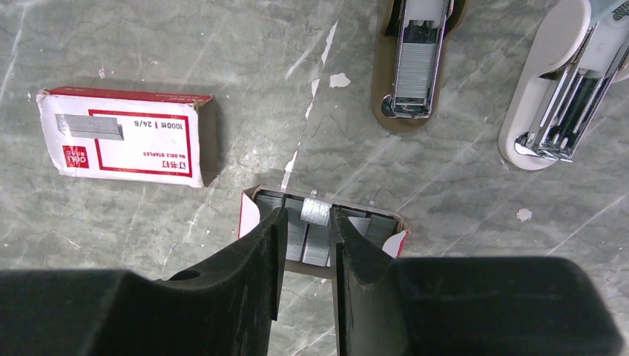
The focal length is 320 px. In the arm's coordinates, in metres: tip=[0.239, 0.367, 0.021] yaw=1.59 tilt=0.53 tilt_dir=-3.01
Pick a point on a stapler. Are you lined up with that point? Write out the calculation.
Stapler: at (575, 64)
Going straight down, the gripper lands at: (309, 210)
Gap right in the image ≈ 0.097 m
Gap up in the image ≈ 0.067 m
Image right, in the arm's axes = (cos(yaw), sin(yaw)) = (cos(1.59), sin(1.59)) = (-0.019, 1.000)
Image up, in the arm's axes = (-sin(yaw), cos(yaw)) = (-1.000, -0.019)
Move = gap right · image right + gap up · image up = 0.097 · (-0.019, 1.000) + 0.067 · (-1.000, -0.019) = (-0.069, 0.096) m
Target = tip + move = (0.239, 0.367) + (-0.069, 0.096) = (0.170, 0.463) m
Distance to move = √((-0.069)² + 0.096²) = 0.118 m
Lined up (within 0.02 m)? 0.118 ≥ 0.02, so no
